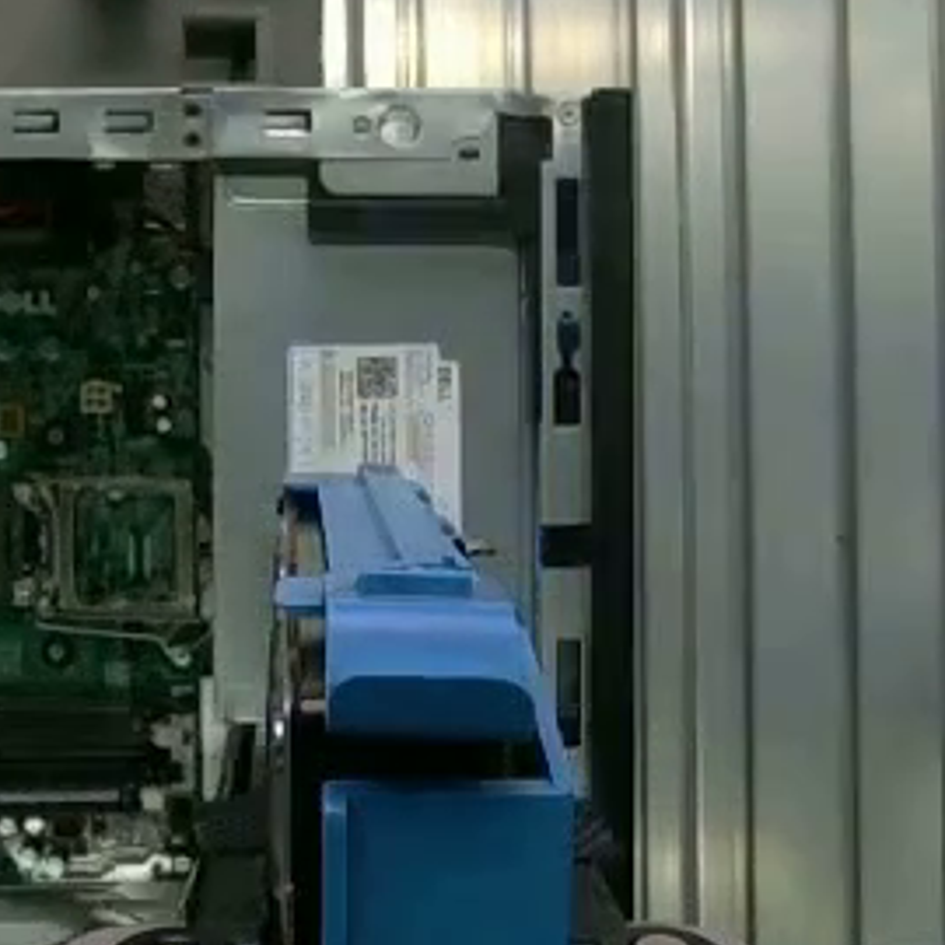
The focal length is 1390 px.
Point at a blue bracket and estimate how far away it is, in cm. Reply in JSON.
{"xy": [446, 887], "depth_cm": 11.3}
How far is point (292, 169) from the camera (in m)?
0.341
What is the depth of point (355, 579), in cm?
13.6
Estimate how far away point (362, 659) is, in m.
0.116
